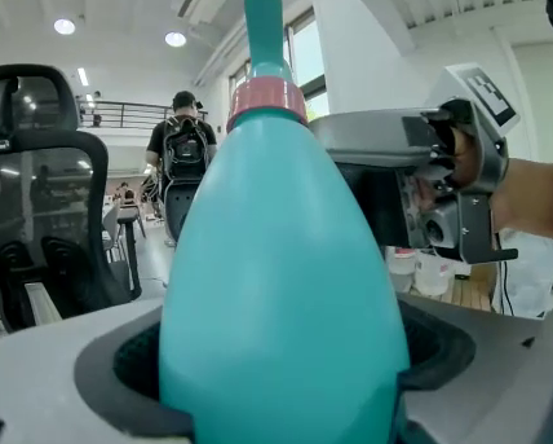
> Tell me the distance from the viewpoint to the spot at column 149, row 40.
322 centimeters
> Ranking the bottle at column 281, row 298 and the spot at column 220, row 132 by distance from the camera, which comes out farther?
The spot at column 220, row 132
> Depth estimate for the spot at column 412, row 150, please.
9 centimeters
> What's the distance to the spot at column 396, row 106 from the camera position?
182 centimeters
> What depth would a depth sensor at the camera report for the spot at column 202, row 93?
503 centimeters
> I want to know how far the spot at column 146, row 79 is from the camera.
386 centimeters
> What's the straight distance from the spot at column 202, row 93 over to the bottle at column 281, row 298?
672 centimeters
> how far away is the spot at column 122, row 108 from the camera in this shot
385 centimeters
